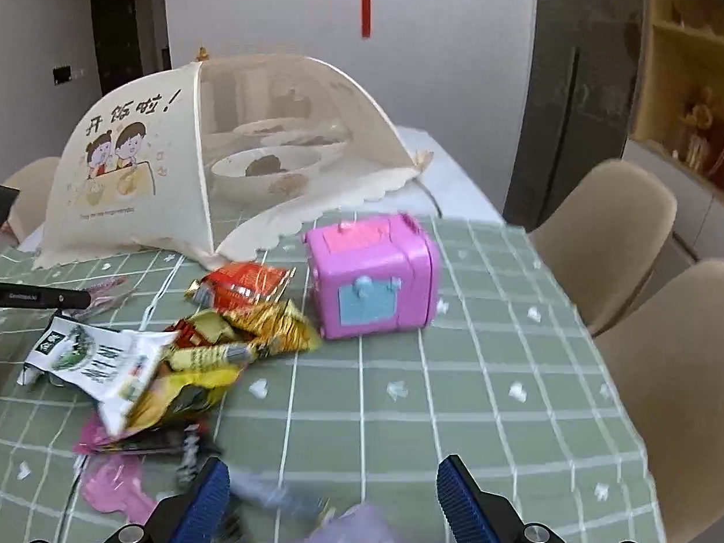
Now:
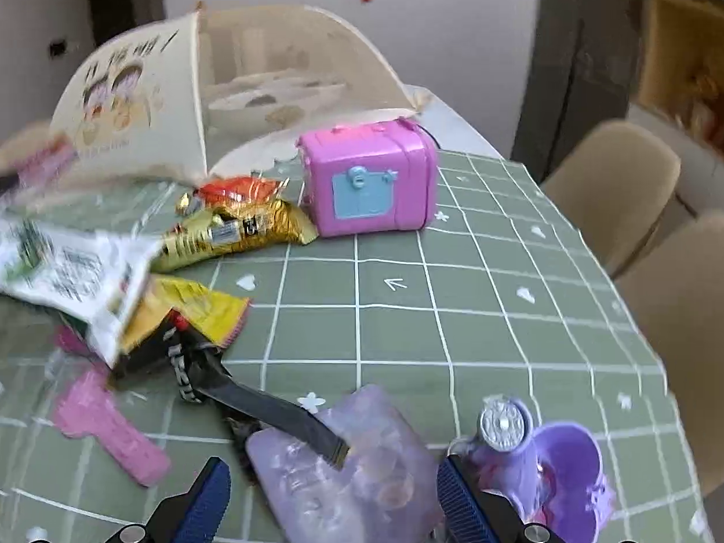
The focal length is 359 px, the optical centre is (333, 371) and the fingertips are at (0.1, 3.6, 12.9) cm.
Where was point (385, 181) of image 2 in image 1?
[390, 290]
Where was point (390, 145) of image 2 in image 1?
[394, 252]
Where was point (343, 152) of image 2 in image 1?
[349, 260]
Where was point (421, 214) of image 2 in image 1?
[422, 317]
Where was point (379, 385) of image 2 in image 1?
[378, 501]
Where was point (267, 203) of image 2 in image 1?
[277, 313]
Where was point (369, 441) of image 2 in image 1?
out of view
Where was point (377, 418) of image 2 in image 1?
[375, 529]
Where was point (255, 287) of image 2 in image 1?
[267, 394]
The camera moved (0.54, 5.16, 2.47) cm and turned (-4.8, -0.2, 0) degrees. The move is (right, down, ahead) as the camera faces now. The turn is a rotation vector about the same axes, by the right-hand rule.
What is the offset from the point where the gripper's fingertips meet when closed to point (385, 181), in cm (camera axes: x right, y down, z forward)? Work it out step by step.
Match in image 1: (390, 290)
Lens distortion: too large to triangulate
Depth: about 21.9 cm
Right of the camera: about 3.6 cm
Down from the camera: about -13.0 cm
Offset = (right, down, depth) - fingertips = (3.6, -13.0, 21.9) - (0.1, 3.6, 12.9) = (3.5, -16.6, 9.0) cm
Would the fingertips close on that exact spot? no
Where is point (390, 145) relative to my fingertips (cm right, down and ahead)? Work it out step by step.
Match in image 1: (394, 252)
Lens distortion: too large to triangulate
Depth: about 20.5 cm
Right of the camera: about 3.8 cm
Down from the camera: about -15.2 cm
Offset = (right, down, depth) - fingertips = (3.8, -15.2, 20.5) - (0.1, 3.6, 12.9) = (3.7, -18.8, 7.6) cm
Would the fingertips close on that exact spot? no
